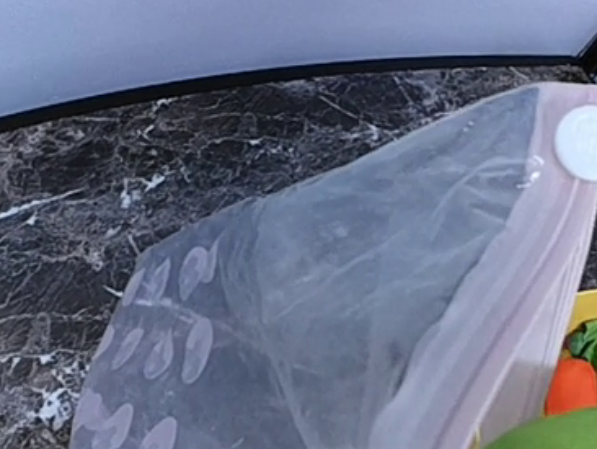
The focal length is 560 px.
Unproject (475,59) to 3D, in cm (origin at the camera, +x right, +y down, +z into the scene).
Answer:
(20.7, -20.3, 63.4)

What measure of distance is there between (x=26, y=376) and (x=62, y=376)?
0.03 metres

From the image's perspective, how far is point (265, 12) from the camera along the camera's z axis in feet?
1.63

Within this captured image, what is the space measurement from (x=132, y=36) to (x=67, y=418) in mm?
314

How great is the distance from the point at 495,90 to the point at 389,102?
0.15 meters

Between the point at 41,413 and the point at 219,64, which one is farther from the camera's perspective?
the point at 219,64

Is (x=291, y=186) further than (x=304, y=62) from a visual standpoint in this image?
No

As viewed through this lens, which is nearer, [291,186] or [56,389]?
[56,389]

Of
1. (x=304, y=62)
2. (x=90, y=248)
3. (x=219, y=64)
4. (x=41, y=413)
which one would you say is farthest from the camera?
(x=304, y=62)

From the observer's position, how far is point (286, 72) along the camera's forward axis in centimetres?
55.0

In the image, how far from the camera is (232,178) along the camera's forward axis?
18.37 inches

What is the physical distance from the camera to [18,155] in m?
0.43

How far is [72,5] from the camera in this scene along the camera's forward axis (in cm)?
40.9

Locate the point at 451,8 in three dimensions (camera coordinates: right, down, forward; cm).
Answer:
(16.0, -24.0, 57.2)

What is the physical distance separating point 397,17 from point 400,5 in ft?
0.05

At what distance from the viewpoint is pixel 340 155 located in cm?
50.5

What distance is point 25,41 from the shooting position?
1.361 feet

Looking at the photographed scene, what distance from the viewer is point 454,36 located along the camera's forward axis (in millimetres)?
618

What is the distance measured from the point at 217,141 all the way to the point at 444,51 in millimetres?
314

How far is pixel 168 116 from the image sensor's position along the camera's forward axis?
1.590 ft

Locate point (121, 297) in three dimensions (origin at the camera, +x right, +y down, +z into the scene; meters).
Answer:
(-0.129, 0.051, 0.393)

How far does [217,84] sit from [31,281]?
0.814 feet

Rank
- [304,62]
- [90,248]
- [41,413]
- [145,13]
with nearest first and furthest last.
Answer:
[41,413]
[90,248]
[145,13]
[304,62]
